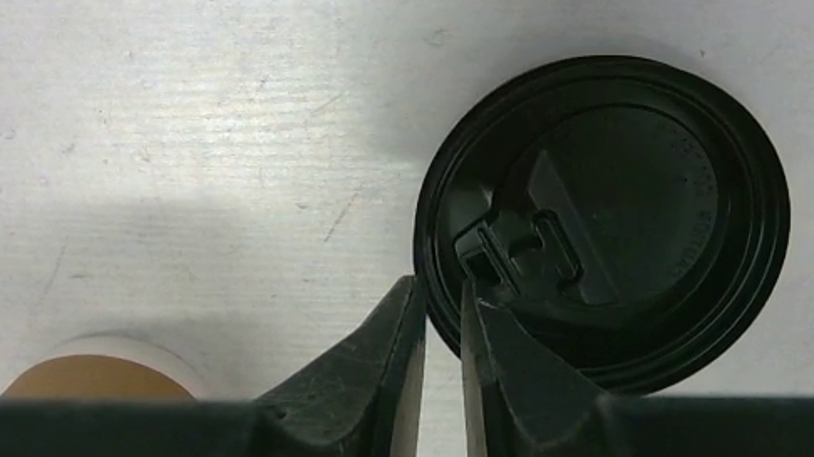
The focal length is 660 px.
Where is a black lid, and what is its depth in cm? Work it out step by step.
Position in the image: (612, 193)
Endpoints: (428, 176), (783, 261)
Apparent size = √((783 − 428)² + (261 − 176)²) = 365 px
Physical size ≈ 9.0 cm
Depth = focal length × physical size ÷ apparent size = 660 × 9.0 ÷ 365 = 16.3 cm
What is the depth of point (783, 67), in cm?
17.1
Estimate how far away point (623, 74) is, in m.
0.151
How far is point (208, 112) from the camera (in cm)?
17.2
